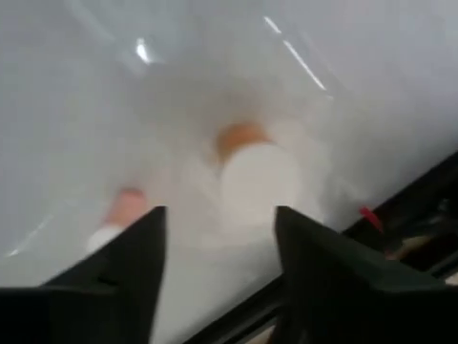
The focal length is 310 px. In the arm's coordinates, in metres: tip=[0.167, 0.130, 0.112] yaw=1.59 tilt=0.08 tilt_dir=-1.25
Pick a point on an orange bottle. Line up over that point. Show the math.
Orange bottle: pixel (254, 177)
Where the gripper would land: (229, 179)
Error right in the image ≈ 0.012 m
Error up in the image ≈ 0.001 m
Image right, in the arm's axes = (cos(yaw), sin(yaw)) = (cos(1.59), sin(1.59)) = (-0.019, 1.000)
Image up, in the arm's axes = (-sin(yaw), cos(yaw)) = (-1.000, -0.019)
Move = error right × image right + error up × image up = 0.012 × (-0.019, 1.000) + 0.001 × (-1.000, -0.019) = (-0.001, 0.012) m
Target = tip + move = (0.167, 0.130) + (-0.001, 0.012) = (0.166, 0.142) m
Distance to move = √((-0.001)² + 0.012²) = 0.012 m
Lined up before the move (within 0.02 m)? 0.012 < 0.02, so yes
